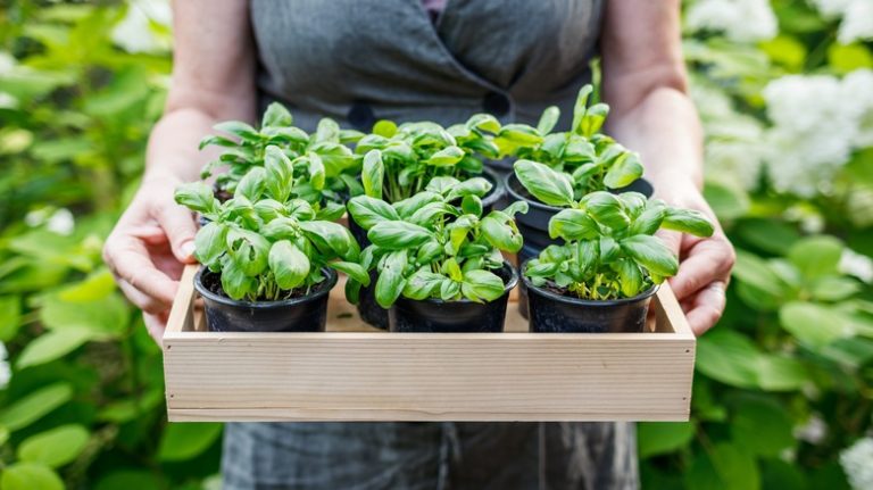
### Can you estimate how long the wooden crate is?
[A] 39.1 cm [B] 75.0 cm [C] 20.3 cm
[A] 39.1 cm

